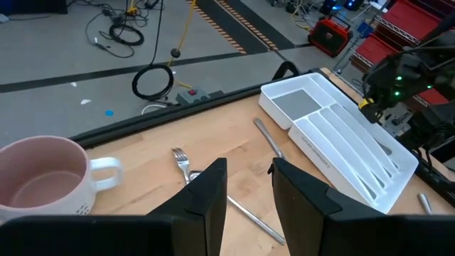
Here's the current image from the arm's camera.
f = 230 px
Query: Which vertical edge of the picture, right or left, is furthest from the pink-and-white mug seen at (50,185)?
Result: right
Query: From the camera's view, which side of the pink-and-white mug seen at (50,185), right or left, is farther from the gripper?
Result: left
